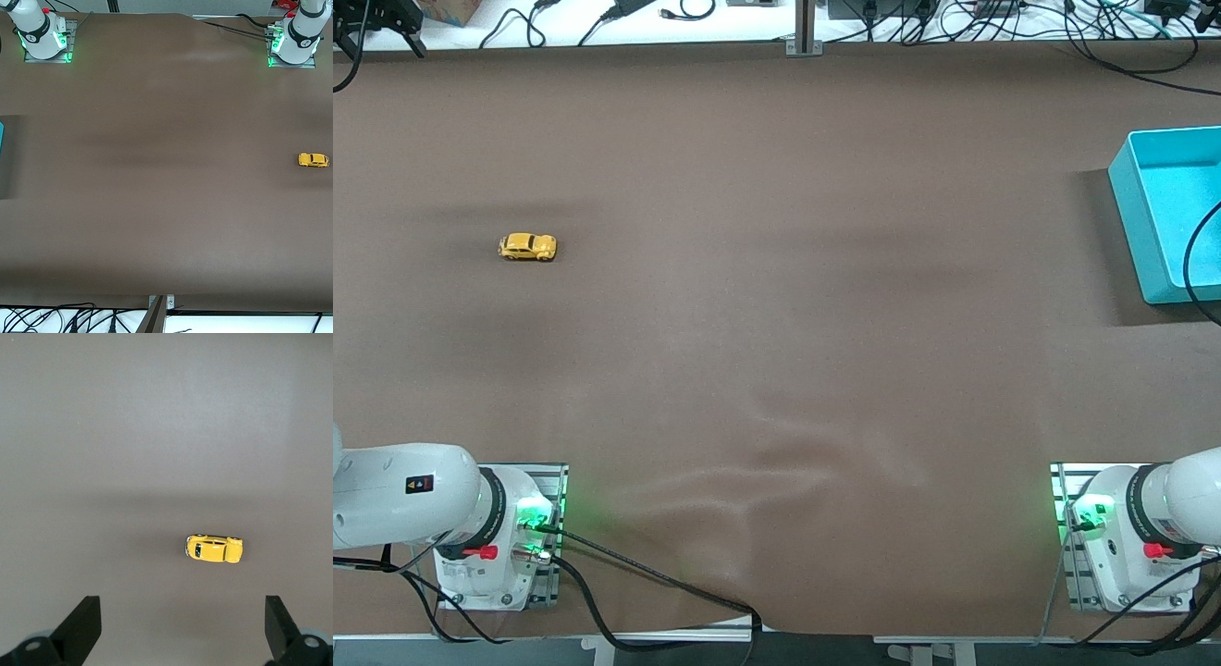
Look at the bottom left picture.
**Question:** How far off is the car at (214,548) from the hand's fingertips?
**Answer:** 13.8 in away.

